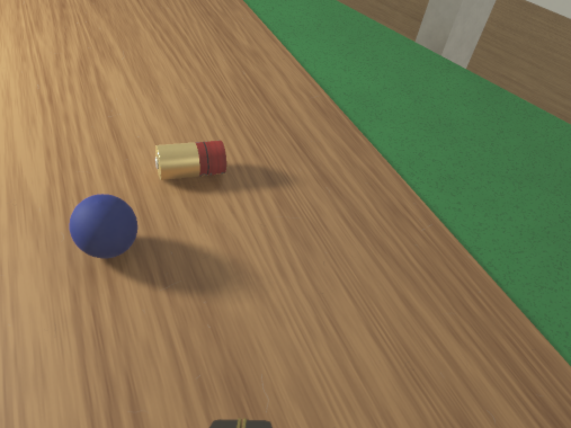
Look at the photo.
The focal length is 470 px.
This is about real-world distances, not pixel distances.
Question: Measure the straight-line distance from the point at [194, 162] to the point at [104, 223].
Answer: 4 inches

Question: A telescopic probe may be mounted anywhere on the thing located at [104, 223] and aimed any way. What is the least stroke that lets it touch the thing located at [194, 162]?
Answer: 2 inches

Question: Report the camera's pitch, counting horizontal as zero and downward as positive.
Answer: 41 deg

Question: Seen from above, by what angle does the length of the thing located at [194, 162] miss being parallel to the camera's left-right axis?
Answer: 20 deg

